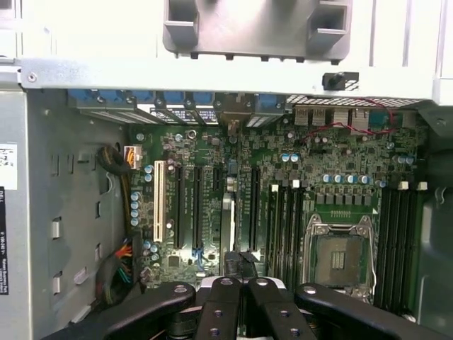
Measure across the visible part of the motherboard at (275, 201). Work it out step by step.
Actual size ≈ 27.2 cm
Opposite edges: (132, 198), (382, 204)
Size in the image = √((382 − 132)² + (204 − 198)²) = 250 px
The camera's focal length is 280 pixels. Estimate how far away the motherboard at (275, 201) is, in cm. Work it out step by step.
Distance = focal length × actual size / size in the image = 280 × 27.2 / 250 = 30.5 cm
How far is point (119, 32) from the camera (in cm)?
31.0
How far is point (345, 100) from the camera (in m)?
0.23
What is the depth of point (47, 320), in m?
0.18
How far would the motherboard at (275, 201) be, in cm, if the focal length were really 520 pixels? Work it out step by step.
Distance = focal length × actual size / size in the image = 520 × 27.2 / 250 = 56.6 cm
